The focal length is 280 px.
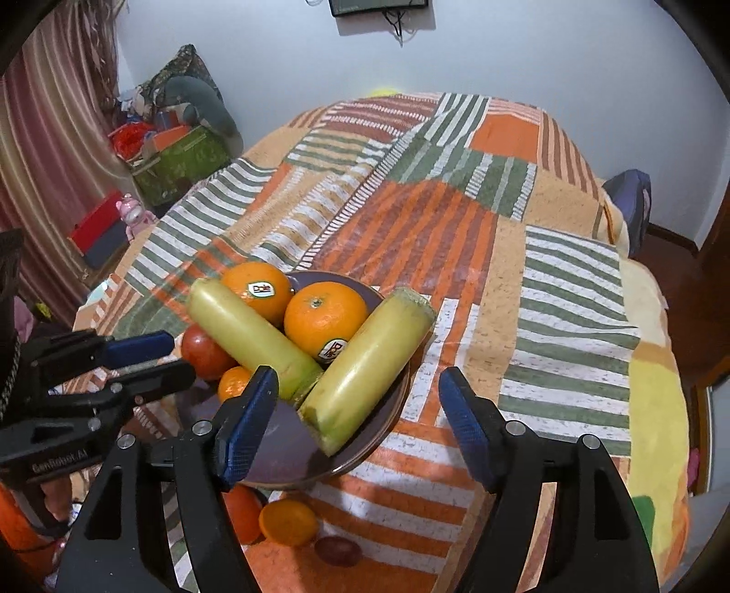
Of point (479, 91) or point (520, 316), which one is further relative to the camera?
point (479, 91)

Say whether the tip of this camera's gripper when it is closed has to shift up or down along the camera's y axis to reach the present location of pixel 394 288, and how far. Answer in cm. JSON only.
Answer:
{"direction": "up", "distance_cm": 4.9}

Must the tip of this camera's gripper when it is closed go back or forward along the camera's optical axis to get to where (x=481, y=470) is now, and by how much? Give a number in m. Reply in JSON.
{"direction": "back", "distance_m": 0.065}

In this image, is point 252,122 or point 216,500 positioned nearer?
point 216,500

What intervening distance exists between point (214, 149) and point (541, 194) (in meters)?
1.62

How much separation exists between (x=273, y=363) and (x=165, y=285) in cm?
22.1

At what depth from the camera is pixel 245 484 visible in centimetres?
14.0

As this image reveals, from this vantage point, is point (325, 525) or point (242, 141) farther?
point (242, 141)

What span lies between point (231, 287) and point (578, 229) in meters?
0.44

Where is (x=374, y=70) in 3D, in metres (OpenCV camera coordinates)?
(0.079, -1.014, 0.922)

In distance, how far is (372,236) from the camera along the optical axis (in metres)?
0.29

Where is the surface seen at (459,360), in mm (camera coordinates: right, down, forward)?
(74, 42, 192)

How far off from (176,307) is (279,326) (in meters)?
0.16

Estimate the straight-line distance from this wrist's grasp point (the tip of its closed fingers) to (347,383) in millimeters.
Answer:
30

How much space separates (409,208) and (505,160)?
18.4 centimetres

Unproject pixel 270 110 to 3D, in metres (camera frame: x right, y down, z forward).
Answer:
(-0.452, -1.008, 1.183)

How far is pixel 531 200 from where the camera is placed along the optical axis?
12.34 inches

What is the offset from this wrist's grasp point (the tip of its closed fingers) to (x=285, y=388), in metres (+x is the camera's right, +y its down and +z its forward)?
(-0.045, 0.017, 0.037)

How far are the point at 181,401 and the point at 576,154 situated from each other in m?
0.68

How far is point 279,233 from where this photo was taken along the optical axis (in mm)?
296

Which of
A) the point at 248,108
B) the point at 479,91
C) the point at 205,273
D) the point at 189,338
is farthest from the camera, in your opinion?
the point at 248,108

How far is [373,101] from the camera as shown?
1.566 feet

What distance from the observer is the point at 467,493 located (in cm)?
13.4

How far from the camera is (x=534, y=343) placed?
17.8 centimetres

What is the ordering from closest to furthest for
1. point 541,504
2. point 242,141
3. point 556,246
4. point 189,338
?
point 541,504 → point 189,338 → point 556,246 → point 242,141

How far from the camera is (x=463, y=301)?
21.9 cm

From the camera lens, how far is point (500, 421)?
7.6 cm
